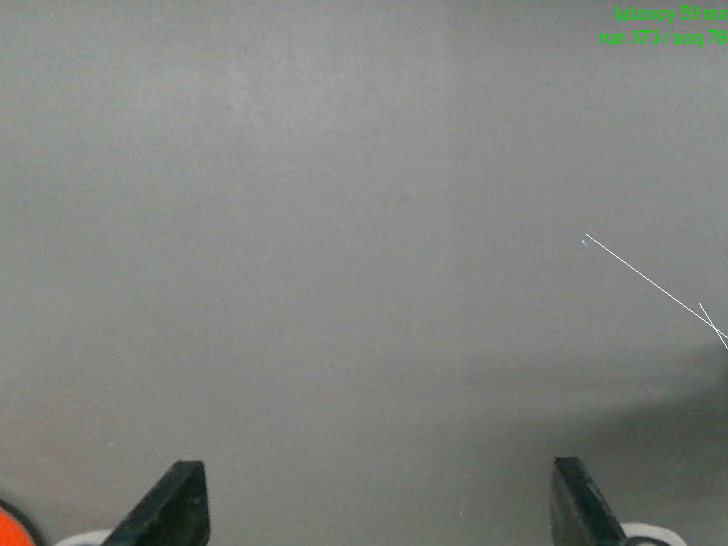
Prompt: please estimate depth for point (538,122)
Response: 58 centimetres

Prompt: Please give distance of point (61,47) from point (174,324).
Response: 29 centimetres

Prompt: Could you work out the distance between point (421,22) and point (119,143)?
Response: 33 centimetres

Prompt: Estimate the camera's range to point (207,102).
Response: 60 centimetres

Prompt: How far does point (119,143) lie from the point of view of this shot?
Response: 61 centimetres

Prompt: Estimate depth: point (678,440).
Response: 61 centimetres

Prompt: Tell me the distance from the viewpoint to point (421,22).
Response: 58 centimetres

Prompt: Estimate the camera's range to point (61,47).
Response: 60 centimetres

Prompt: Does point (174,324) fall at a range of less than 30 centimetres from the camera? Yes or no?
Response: No

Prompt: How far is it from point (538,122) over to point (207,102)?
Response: 33 centimetres

